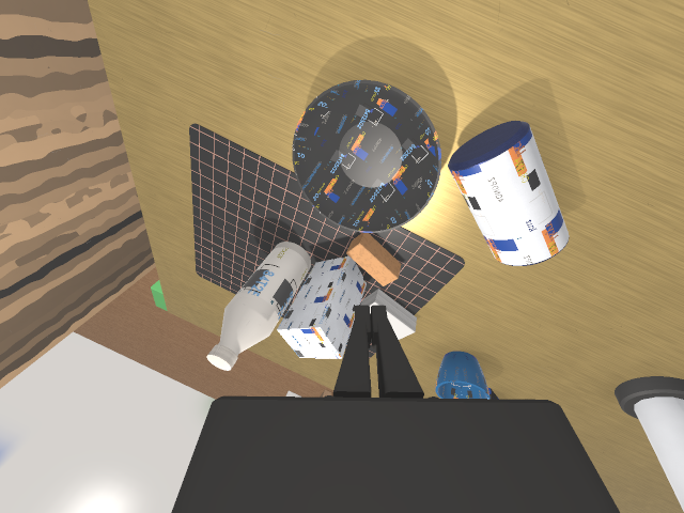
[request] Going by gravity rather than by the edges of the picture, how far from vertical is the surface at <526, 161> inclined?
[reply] 49°.
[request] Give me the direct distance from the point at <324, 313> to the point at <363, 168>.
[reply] 17.4 centimetres.
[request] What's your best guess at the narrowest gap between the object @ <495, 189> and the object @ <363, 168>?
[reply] 0.7 centimetres.
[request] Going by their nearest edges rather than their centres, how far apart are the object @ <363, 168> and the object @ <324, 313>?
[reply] 7.3 centimetres.
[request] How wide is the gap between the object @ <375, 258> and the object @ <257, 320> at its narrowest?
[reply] 8.2 centimetres.
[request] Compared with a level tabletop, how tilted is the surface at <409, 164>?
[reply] 40°.
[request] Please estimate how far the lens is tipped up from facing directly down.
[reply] 42°.
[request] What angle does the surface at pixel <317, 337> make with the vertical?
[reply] 89°.
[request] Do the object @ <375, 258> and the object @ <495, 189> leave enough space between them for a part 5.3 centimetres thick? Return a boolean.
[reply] True
